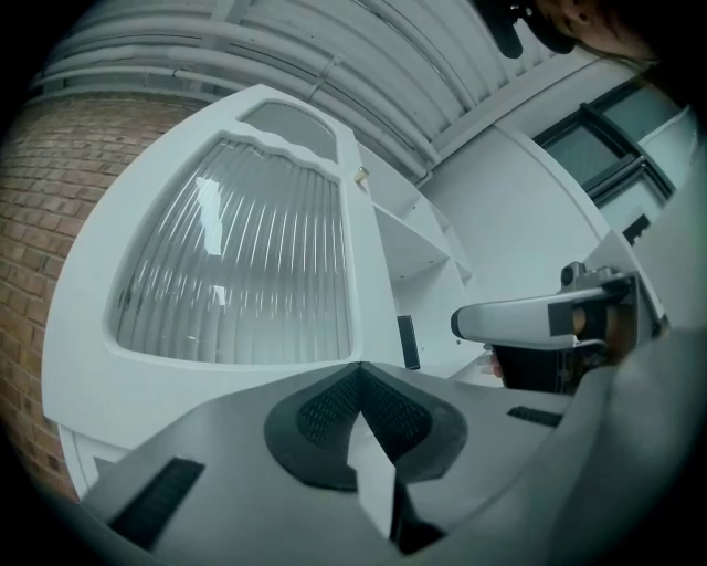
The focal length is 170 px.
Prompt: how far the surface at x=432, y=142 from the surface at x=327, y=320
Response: Approx. 1.798 m.

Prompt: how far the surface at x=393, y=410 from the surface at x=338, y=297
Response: Approx. 0.106 m.

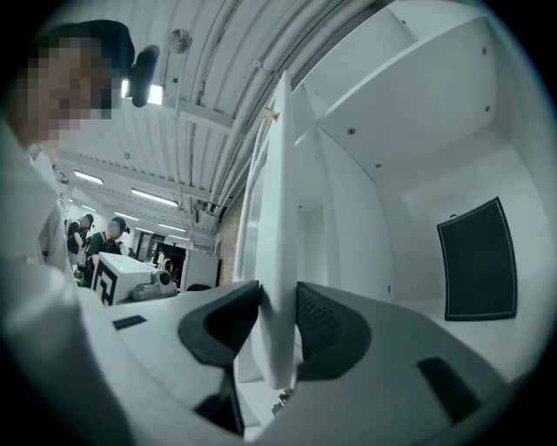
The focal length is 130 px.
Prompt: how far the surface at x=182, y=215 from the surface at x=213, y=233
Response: Approx. 1.216 m.

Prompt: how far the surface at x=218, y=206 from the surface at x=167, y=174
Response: Approx. 1.321 m.

